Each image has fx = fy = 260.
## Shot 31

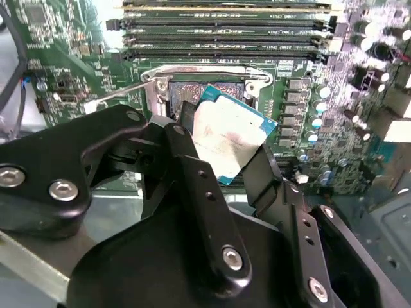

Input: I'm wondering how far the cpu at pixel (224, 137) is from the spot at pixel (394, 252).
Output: Around 15.1 cm, point to point.
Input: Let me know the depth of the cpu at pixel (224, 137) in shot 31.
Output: It's roughly 14.9 cm from the lens.
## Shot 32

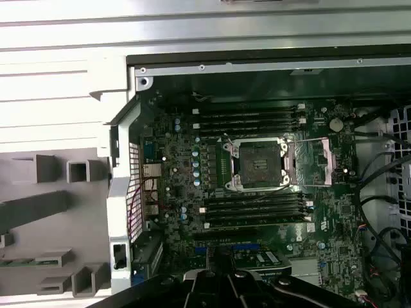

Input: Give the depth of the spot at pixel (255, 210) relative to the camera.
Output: About 36.1 cm.
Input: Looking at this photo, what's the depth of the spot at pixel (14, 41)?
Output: Approximately 38.1 cm.
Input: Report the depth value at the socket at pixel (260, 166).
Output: I'd say 36.3 cm.
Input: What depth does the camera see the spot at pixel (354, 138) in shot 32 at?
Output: It's roughly 37.0 cm from the lens.
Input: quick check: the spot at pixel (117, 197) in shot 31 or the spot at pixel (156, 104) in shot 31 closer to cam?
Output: The spot at pixel (156, 104) in shot 31, I think.
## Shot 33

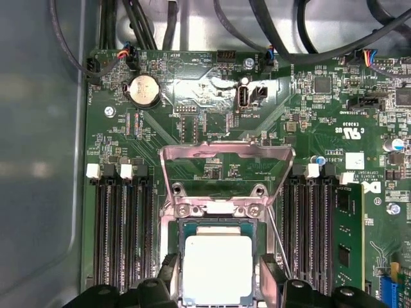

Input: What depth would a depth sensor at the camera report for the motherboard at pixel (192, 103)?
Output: 17.5 cm or so.
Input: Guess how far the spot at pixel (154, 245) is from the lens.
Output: It's roughly 16.9 cm from the lens.
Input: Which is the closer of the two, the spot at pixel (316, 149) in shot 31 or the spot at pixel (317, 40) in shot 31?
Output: Looks like the spot at pixel (317, 40) in shot 31.
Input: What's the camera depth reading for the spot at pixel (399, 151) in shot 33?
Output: Maybe 17.6 cm.
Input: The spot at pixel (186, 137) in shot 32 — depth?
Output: Looks like 36.3 cm.
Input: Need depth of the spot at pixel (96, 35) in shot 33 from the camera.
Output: Roughly 18.6 cm.
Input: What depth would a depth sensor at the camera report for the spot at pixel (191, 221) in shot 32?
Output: 36.0 cm from the camera.
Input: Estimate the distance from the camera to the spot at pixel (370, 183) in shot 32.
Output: That's 38.0 cm.
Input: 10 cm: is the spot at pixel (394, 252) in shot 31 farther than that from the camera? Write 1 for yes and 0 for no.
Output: 1
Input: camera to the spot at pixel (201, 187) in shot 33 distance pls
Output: The camera is 17.2 cm from the spot at pixel (201, 187) in shot 33.
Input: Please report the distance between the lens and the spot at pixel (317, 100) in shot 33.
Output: Somewhere near 17.7 cm.
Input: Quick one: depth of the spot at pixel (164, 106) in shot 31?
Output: Maybe 20.8 cm.
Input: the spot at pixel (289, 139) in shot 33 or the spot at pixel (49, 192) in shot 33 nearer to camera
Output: Should be the spot at pixel (49, 192) in shot 33.
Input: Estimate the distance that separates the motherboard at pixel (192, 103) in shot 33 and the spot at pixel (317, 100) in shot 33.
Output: roughly 8.7 cm
